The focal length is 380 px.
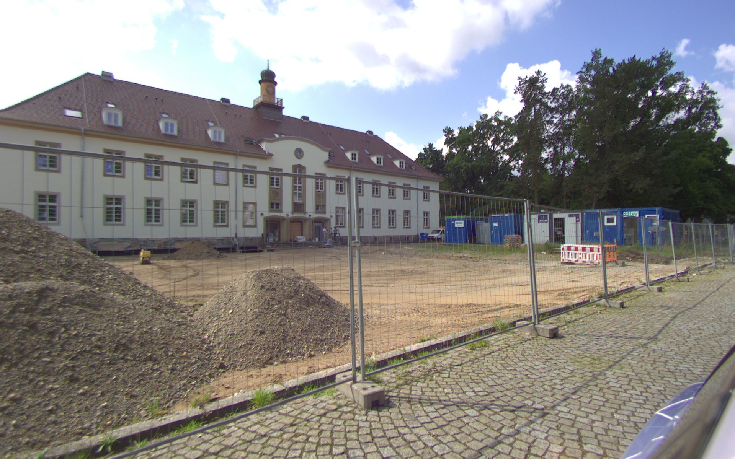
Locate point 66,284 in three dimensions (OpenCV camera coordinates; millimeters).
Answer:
(-3699, 706, 4742)

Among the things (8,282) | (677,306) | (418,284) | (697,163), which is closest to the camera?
(8,282)

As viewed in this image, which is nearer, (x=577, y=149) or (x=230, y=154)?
(x=230, y=154)

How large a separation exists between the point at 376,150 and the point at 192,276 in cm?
4208

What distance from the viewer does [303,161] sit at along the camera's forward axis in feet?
143

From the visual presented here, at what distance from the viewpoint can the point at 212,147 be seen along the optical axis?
36547 millimetres

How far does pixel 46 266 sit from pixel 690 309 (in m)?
11.2

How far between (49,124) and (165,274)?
2041 cm

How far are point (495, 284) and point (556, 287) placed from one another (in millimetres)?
2012

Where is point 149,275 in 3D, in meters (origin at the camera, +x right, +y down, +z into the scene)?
(-10.01, 2.27, 17.89)

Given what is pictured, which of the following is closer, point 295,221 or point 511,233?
point 511,233

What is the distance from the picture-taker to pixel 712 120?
45.9 m

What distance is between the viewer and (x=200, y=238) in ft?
119

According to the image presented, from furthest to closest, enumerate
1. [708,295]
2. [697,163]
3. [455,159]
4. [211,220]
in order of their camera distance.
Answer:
[455,159], [697,163], [211,220], [708,295]

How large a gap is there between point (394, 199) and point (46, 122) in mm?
37478

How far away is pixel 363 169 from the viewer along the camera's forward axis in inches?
1916

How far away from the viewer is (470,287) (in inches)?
529

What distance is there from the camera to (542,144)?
185 ft

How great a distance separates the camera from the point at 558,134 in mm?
51429

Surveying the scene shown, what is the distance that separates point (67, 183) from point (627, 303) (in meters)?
36.4

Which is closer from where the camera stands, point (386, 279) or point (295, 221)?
point (386, 279)

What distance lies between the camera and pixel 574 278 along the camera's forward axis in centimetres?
1510

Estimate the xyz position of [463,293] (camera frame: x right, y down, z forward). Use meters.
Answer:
(3.17, 2.08, 11.91)
